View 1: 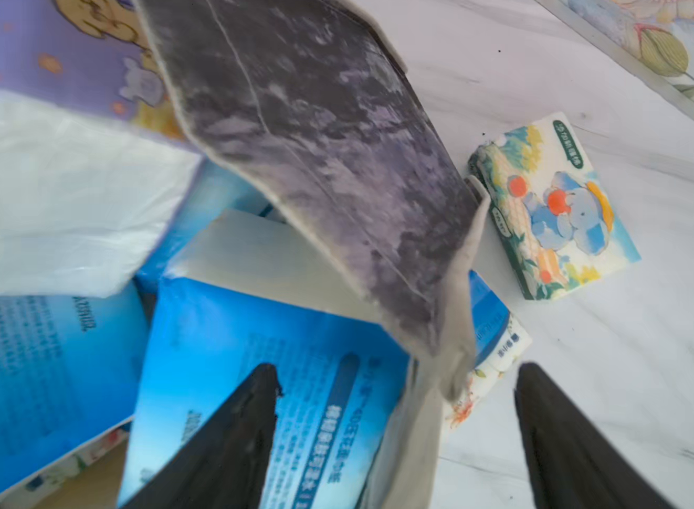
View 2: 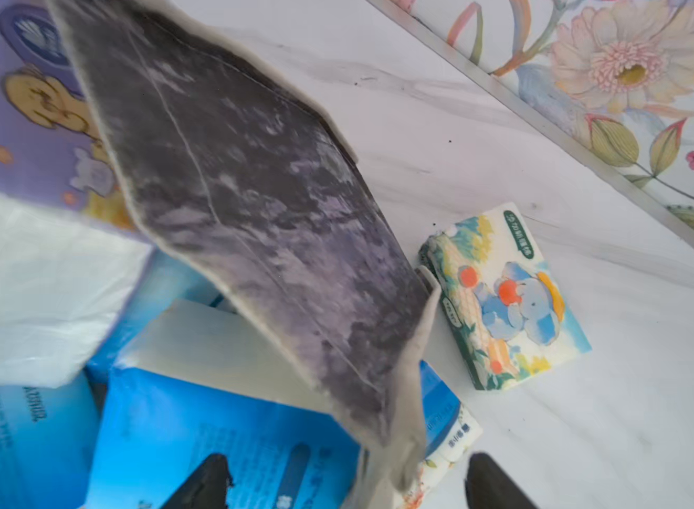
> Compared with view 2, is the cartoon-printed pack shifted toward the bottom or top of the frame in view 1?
top
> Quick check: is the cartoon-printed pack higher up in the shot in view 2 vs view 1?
no
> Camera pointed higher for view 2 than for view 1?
yes
